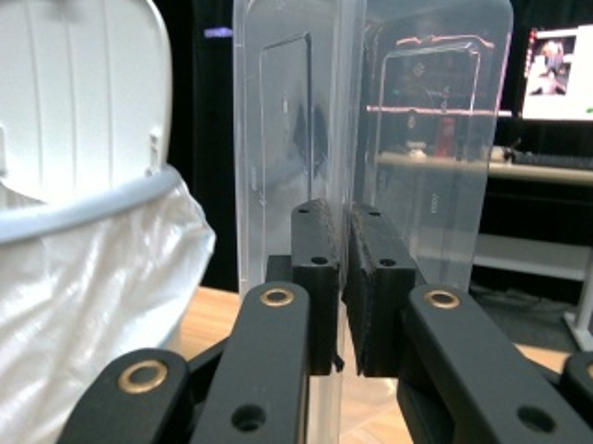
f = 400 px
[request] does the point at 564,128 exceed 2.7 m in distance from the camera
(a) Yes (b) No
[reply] b
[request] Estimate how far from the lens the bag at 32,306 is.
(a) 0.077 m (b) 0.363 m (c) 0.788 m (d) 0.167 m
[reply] d
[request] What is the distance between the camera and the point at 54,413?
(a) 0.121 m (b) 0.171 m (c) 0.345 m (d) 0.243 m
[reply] b
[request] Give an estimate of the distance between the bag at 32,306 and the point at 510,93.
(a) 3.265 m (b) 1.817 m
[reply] b
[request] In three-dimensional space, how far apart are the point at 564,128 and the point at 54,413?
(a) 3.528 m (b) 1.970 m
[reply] b
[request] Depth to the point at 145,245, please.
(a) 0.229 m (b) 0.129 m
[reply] a
